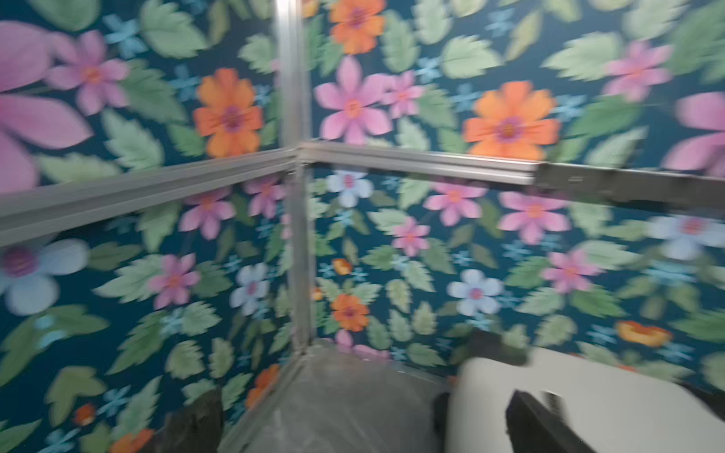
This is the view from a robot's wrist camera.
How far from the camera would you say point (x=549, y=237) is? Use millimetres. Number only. 461
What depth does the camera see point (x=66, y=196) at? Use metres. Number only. 0.256
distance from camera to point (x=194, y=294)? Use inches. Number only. 16.8
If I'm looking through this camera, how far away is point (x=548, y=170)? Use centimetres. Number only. 39.9
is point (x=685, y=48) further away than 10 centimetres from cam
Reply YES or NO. YES
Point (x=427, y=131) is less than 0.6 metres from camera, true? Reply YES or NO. YES
